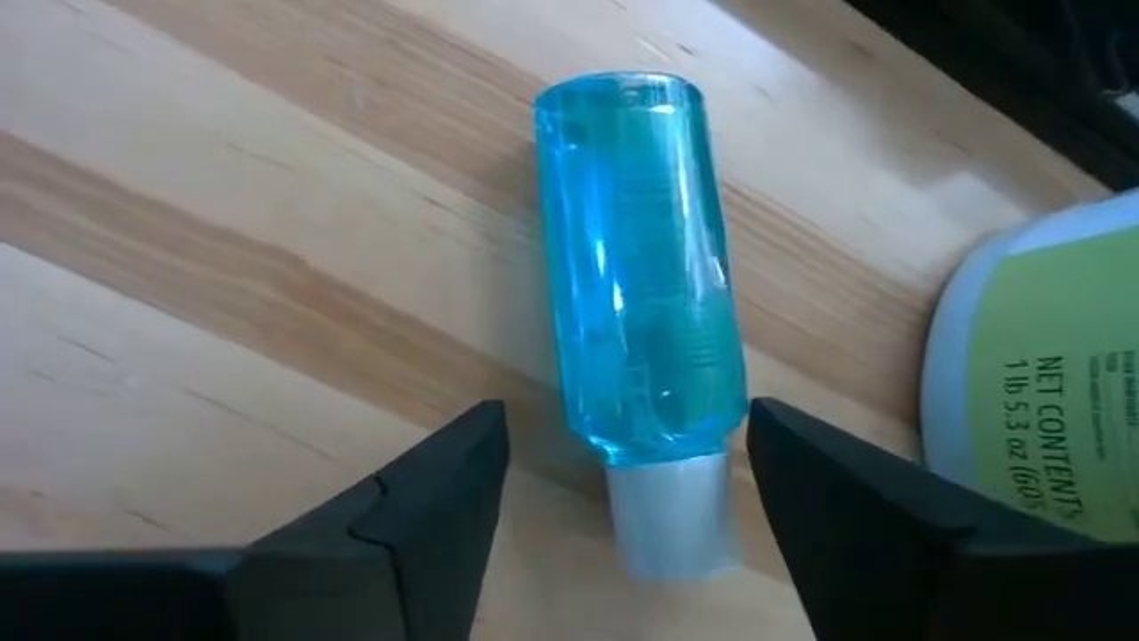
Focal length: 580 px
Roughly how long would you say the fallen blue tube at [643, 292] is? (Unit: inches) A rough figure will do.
3
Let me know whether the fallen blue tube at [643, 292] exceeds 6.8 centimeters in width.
nope
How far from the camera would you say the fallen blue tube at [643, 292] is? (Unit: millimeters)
83
